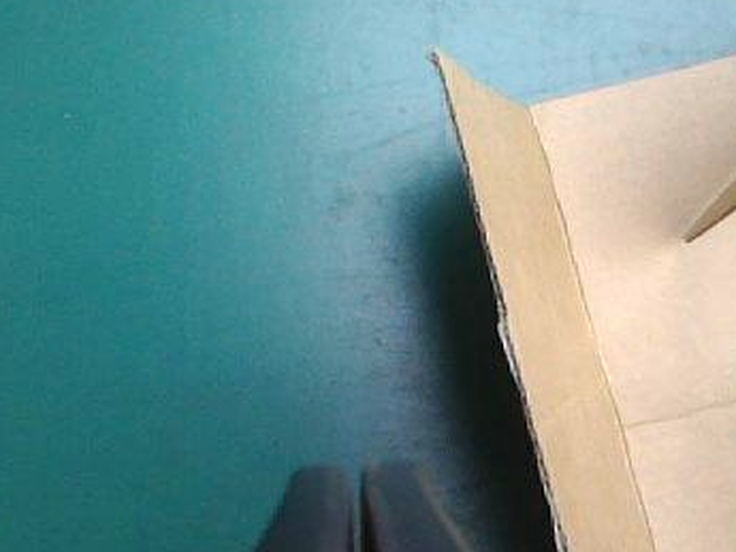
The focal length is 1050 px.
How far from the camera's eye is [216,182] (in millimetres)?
317

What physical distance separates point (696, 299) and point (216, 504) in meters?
0.15

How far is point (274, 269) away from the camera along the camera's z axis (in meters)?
0.32

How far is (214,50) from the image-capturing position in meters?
0.32

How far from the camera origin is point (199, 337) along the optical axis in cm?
31.3

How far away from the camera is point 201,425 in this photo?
310 millimetres

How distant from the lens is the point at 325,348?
0.31m

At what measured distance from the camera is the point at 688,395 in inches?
12.37

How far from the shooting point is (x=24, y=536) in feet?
1.00

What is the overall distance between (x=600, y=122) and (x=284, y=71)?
3.83 inches

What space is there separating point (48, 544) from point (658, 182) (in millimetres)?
210

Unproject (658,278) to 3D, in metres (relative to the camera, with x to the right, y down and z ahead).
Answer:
(0.086, 0.001, 0.317)

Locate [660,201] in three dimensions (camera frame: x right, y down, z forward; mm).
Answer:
(88, -23, 320)

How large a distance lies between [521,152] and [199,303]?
4.12 inches

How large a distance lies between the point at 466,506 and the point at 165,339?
101 millimetres

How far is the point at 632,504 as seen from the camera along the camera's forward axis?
0.978 ft

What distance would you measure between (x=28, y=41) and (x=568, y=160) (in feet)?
0.55

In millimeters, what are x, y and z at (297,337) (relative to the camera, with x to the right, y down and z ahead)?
(-21, 18, 314)
